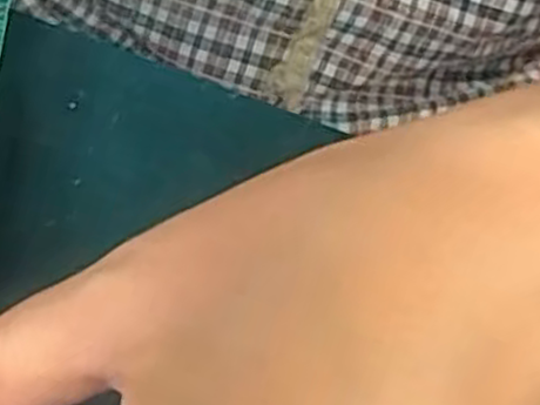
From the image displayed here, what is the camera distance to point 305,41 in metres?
0.296

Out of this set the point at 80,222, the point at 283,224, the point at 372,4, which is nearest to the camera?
the point at 283,224

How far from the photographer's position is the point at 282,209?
133mm

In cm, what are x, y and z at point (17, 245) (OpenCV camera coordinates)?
(-6.4, 1.1, 20.8)

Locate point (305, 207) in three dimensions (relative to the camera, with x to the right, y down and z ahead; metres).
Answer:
(0.005, 0.001, 0.133)

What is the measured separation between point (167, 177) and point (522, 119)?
0.335ft

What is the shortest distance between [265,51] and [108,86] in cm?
8.6

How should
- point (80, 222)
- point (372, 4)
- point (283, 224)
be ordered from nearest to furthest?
point (283, 224) → point (80, 222) → point (372, 4)

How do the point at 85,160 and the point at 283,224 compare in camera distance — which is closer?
the point at 283,224

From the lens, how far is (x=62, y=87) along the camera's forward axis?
225 millimetres

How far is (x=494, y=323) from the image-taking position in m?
0.134

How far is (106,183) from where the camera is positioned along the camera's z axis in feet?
0.715

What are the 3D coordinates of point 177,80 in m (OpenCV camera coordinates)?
(-0.025, -0.033, 0.231)

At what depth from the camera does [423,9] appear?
0.292m

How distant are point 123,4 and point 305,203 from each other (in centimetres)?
18.1

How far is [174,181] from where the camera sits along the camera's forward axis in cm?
22.2

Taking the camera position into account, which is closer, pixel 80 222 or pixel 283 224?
pixel 283 224

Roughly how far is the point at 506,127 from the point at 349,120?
18.0cm

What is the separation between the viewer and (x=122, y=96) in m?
0.227

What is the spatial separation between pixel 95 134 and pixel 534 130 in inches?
4.65

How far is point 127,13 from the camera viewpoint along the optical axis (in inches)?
11.49
